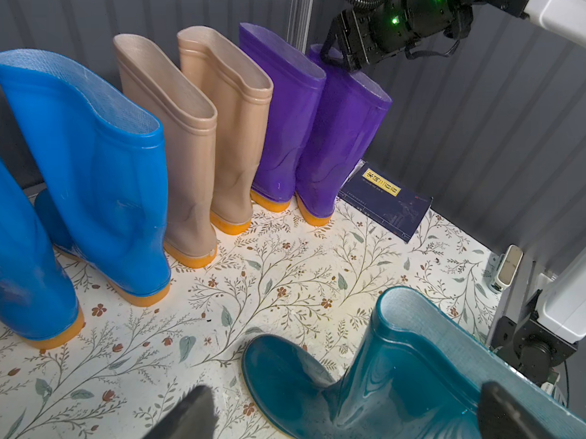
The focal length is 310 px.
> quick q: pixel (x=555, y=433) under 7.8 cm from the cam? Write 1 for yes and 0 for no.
0
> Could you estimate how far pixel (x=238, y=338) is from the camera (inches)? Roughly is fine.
Roughly 18 in.
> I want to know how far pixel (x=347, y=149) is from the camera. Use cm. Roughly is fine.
Roughly 50 cm.
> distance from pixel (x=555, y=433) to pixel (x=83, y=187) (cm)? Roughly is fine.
Roughly 46 cm.
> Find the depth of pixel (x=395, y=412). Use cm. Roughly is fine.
Roughly 23 cm.
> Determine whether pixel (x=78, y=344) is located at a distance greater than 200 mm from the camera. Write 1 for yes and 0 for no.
1
